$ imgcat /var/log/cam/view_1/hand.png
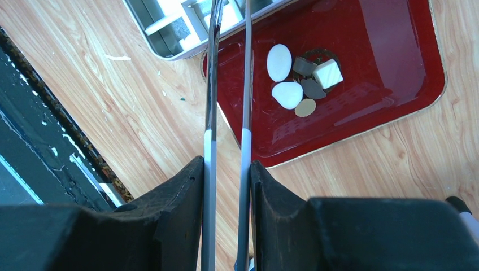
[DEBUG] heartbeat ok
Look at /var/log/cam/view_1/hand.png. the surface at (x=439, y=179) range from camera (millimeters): 317
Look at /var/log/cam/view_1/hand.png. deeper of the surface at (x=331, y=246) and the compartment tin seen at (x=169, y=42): compartment tin seen at (x=169, y=42)
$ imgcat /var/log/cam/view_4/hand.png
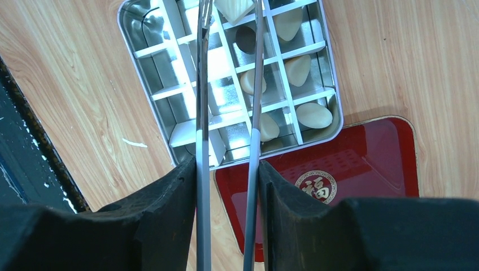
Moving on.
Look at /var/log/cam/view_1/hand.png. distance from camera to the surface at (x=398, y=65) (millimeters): 274
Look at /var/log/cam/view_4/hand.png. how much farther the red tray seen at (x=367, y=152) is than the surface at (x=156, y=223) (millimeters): 226
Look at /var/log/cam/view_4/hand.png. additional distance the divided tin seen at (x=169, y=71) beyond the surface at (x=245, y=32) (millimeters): 38
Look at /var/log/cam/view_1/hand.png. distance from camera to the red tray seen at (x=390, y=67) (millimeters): 275
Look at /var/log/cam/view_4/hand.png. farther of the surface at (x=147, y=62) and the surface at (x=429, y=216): surface at (x=147, y=62)
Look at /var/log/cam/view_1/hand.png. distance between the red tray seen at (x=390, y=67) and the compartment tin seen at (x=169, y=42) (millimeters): 258
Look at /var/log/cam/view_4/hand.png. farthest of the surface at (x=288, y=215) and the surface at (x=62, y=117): surface at (x=62, y=117)
